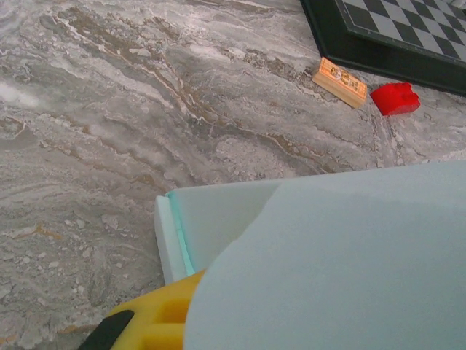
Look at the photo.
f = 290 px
Side to side, the width of the red block at column 394, row 98 is about 0.04 meters.
Lengthwise, the small wooden block at column 330, row 76 comes in at around 0.06 meters.
Relative to the camera, the red block at column 394, row 98 sits at a depth of 0.32 meters.
In the real scene, the red block at column 394, row 98 and the small wooden block at column 330, row 76 are separated by 0.09 meters, point to point.
The depth at the small wooden block at column 330, row 76 is 0.30 meters.
